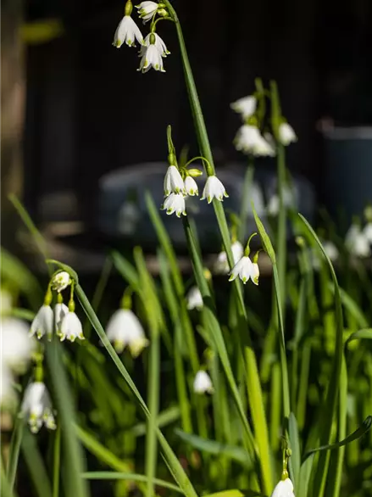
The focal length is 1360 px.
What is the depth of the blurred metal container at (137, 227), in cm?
168.1
